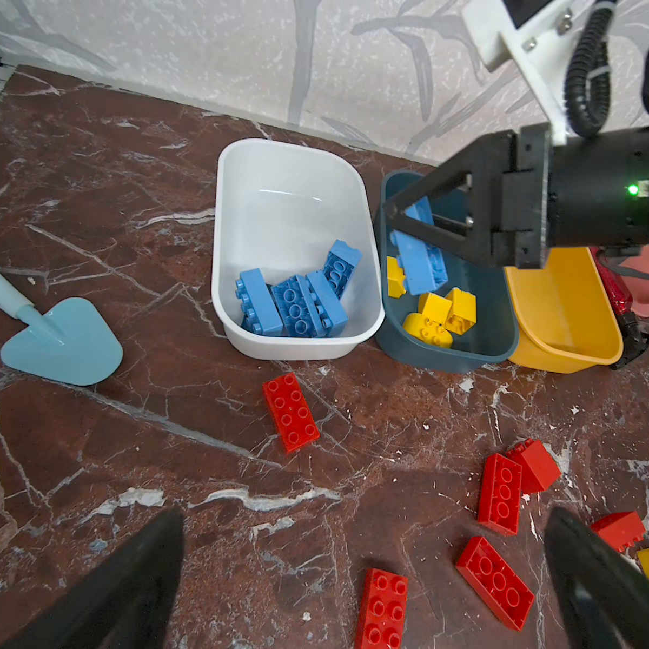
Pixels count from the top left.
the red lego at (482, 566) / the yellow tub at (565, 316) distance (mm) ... 352
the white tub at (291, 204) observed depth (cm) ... 46.8
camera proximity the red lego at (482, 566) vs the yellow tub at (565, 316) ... red lego
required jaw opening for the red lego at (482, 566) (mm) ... 38
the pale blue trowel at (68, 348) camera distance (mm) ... 313
